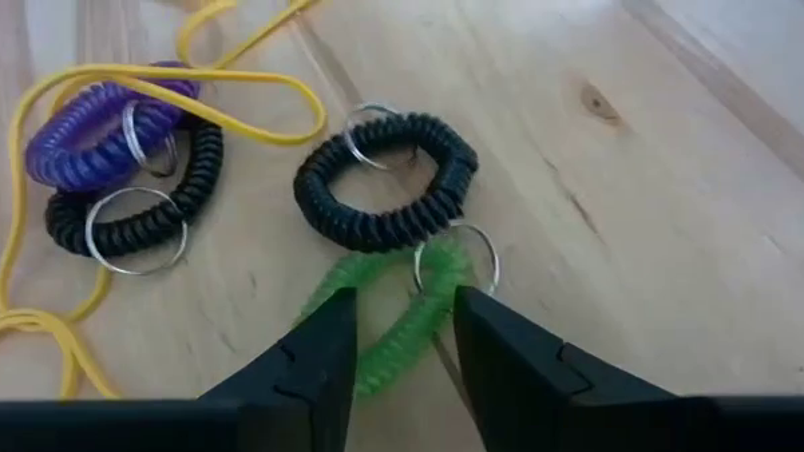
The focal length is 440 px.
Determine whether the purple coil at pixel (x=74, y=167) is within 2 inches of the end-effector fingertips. no
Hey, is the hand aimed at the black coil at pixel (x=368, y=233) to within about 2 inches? yes
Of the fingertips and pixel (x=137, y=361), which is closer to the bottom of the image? pixel (x=137, y=361)
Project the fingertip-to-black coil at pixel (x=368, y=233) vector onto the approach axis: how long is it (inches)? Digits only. 0.5
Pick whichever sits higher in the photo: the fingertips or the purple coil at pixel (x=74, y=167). the purple coil at pixel (x=74, y=167)
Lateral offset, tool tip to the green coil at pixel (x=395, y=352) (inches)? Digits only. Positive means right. -0.2
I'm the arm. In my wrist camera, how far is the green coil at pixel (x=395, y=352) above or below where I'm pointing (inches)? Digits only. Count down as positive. 0.3
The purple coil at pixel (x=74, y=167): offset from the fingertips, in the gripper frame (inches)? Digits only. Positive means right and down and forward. (-3.5, -1.3, 0.7)
